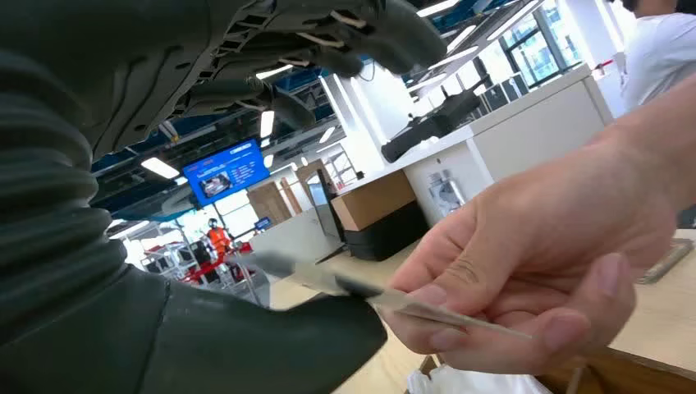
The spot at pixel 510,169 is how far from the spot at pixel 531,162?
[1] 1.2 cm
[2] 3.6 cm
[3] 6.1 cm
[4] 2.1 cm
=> 2
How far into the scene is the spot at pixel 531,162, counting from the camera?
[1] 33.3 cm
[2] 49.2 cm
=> 2
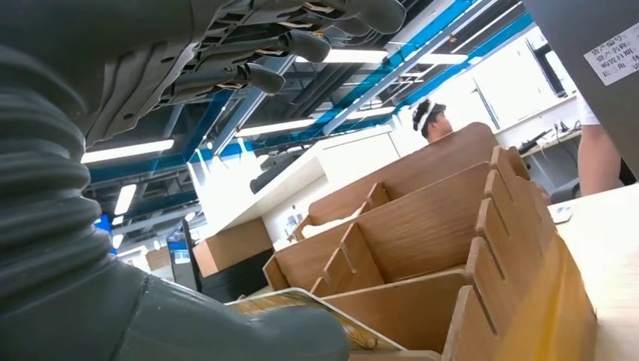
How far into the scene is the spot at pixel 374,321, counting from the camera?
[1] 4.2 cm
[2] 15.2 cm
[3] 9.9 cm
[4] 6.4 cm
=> 2
